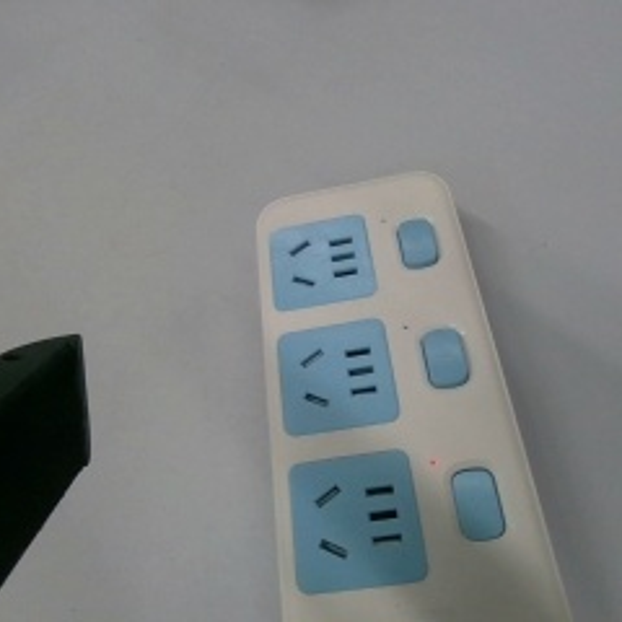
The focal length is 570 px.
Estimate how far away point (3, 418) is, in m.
0.061
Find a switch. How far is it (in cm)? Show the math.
Position in the image: (478, 504)
Edge pixels: (469, 469), (485, 540)
Apparent span = sqrt((485 - 469)^2 + (540 - 469)^2) = 73 px
Real span ≈ 1.8 cm
Depth = focal length * real span / apparent span = 570 * 1.8 / 73 = 14.1 cm
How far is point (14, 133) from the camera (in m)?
0.305
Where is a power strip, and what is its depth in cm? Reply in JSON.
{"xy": [413, 537], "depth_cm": 14.6}
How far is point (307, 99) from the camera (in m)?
0.271
